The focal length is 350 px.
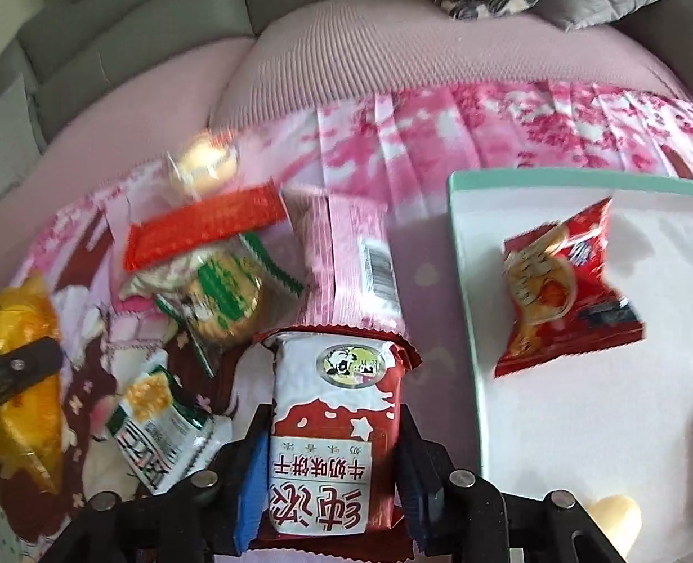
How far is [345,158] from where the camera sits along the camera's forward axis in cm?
25.6

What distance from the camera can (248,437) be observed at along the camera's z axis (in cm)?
8.8

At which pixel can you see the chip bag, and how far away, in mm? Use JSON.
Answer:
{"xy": [564, 286], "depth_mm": 115}

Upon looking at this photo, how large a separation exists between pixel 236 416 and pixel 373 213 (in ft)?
0.43

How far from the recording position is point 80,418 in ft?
0.62

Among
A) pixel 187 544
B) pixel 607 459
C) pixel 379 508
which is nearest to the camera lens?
pixel 187 544

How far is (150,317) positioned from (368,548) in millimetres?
210

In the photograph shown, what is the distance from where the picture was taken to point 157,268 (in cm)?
21.9

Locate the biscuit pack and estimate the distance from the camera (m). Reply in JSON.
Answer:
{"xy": [334, 433], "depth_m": 0.093}

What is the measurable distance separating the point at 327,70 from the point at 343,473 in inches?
16.15

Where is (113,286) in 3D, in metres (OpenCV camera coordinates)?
(-0.191, -0.001, 0.239)

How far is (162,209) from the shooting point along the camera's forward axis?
10.89 inches

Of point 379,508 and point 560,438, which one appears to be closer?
point 379,508

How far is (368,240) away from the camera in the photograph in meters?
0.17

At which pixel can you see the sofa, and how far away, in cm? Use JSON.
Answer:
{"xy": [322, 39], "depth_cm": 41.4}

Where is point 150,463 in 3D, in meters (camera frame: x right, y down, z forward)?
(-0.102, 0.092, 0.139)

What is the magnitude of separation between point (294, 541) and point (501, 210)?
0.651 feet

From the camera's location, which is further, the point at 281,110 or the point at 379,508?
the point at 281,110

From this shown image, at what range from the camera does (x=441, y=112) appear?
266mm

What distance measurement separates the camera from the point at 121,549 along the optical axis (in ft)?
0.15

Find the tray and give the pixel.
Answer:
(474, 320)
